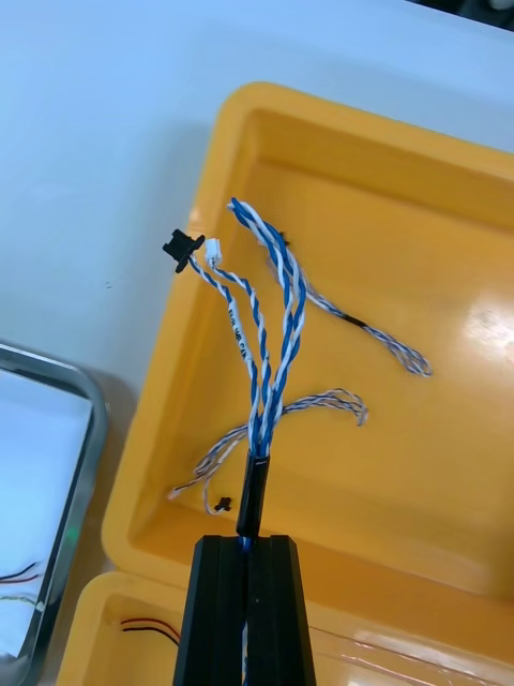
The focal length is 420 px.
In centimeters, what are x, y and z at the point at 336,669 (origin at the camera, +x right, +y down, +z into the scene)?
(6.9, 25.4, 32.5)

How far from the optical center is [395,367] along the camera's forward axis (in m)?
0.312

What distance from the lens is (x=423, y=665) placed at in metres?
0.257

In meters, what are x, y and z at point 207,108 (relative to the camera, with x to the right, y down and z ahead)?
(-0.030, -0.173, 0.311)

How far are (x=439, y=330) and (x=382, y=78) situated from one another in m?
0.190

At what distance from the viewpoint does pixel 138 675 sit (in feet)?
1.083

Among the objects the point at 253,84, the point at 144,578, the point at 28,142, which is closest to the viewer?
the point at 253,84

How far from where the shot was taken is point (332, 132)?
0.822ft

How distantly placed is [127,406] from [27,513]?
116mm

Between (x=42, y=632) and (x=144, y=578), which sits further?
(x=42, y=632)

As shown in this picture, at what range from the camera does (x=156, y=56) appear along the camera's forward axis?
0.309 metres

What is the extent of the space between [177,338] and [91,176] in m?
0.154

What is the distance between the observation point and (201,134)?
12.26 inches

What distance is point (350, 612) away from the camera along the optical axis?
26.0 centimetres

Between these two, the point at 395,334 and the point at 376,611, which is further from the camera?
the point at 395,334

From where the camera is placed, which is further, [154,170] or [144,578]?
[154,170]

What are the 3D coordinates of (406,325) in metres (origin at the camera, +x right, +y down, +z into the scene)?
(0.117, -0.013, 0.311)

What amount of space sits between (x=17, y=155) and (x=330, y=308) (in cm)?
25.8

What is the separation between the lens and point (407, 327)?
311 millimetres

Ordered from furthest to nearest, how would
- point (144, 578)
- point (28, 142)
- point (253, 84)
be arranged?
point (28, 142) → point (144, 578) → point (253, 84)

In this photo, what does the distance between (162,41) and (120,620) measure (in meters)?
0.442

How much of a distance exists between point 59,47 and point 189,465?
0.326m

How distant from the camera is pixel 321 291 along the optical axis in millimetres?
312
